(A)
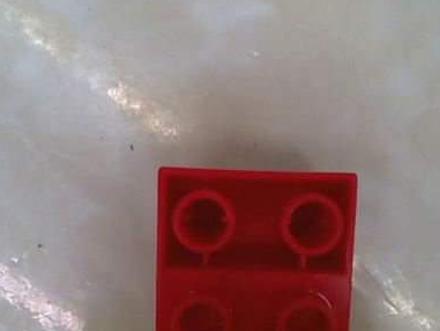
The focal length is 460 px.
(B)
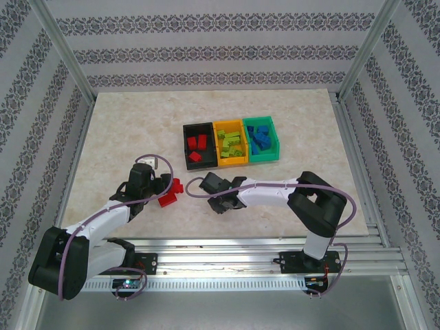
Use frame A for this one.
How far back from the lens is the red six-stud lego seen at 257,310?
0.070 m

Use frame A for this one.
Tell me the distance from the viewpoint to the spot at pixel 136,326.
0.090 m

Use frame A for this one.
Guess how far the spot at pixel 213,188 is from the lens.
0.073 m

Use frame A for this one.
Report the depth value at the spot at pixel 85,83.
0.091 m

